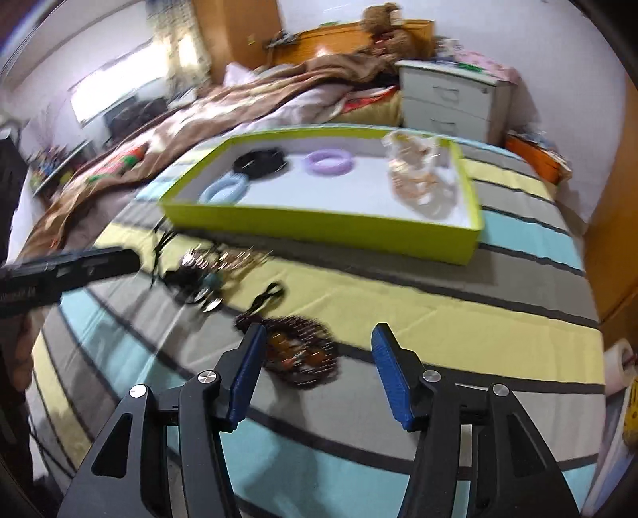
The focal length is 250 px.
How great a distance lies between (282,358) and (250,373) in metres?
0.038

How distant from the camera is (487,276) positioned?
13.6 centimetres

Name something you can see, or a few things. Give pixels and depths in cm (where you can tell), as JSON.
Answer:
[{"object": "blue coil tie", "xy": [222, 191]}, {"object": "dark beaded bracelet", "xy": [303, 354]}, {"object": "purple coil tie", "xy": [329, 163]}, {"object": "lime-green tray", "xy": [319, 229], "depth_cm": 16.1}, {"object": "black fitness band", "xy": [259, 163]}]

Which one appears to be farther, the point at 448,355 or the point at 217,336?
the point at 217,336

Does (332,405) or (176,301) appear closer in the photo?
(332,405)

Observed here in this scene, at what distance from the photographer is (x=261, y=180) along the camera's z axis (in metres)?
0.242

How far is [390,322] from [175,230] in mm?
213

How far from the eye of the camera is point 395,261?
0.156 metres

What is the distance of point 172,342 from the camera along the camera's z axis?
0.455 feet

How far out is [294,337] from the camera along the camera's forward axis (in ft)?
0.431

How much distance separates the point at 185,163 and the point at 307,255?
1.064 ft

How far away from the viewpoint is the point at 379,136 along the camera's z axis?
230mm

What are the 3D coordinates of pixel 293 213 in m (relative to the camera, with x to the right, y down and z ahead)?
(-0.015, -0.035, 0.156)

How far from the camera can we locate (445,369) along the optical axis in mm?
107

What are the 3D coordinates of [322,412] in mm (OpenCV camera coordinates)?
(3, 70, 105)

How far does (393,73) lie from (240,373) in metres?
1.144

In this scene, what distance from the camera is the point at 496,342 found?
0.357 feet

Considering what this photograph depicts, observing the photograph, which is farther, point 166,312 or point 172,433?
point 166,312
